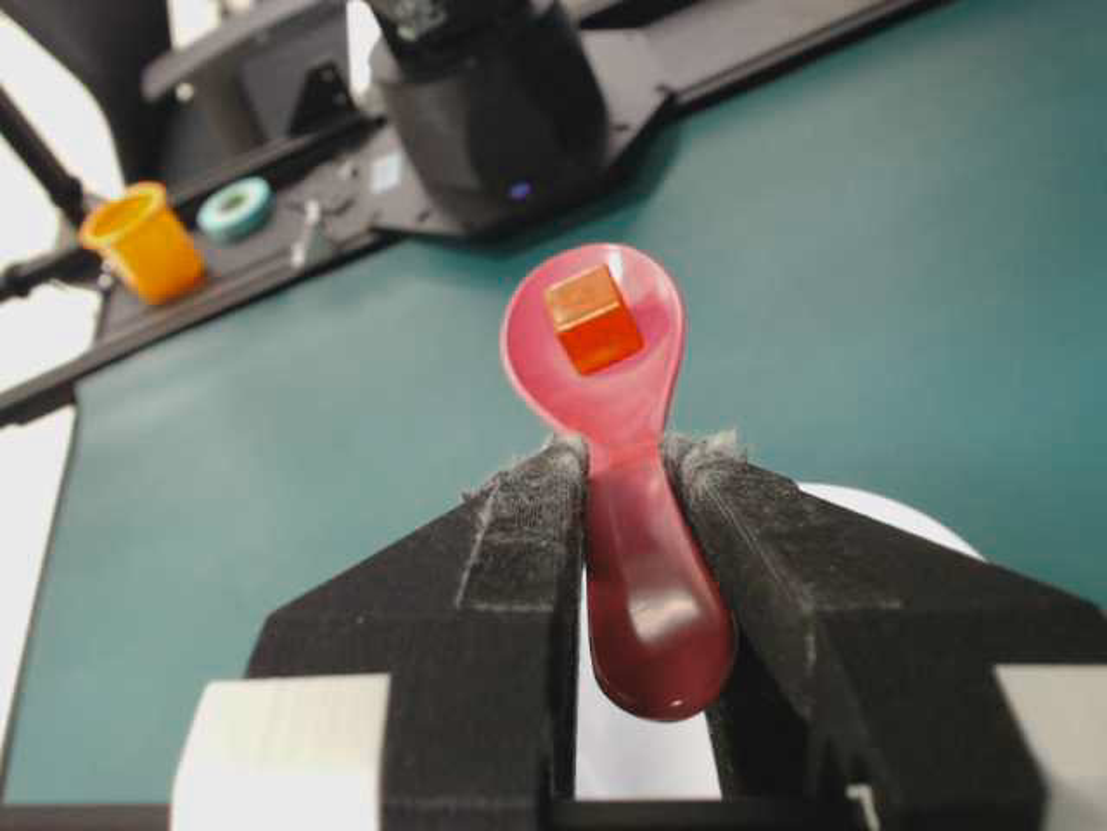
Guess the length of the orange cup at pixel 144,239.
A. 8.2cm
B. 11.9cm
A
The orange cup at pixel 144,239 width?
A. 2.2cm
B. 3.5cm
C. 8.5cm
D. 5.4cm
D
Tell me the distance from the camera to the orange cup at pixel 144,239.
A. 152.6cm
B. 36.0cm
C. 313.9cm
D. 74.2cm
D
